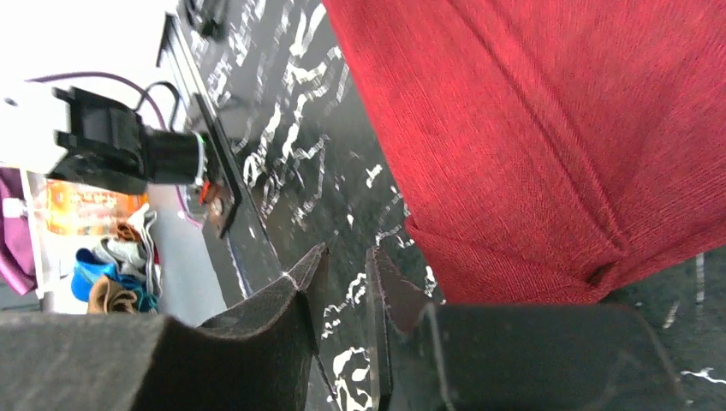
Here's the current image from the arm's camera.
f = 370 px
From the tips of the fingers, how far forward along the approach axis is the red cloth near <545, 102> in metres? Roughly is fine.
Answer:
0.04
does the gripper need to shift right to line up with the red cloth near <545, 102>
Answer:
Yes.
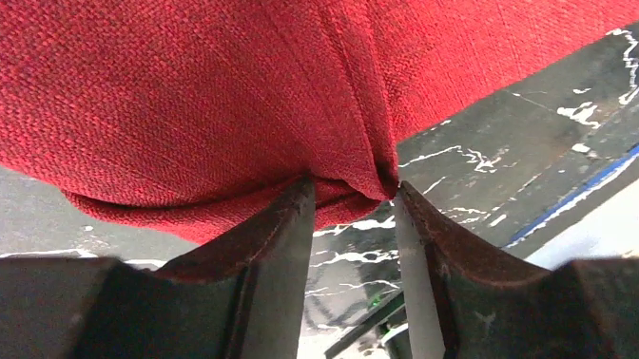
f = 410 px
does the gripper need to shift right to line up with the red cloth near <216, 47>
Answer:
No.
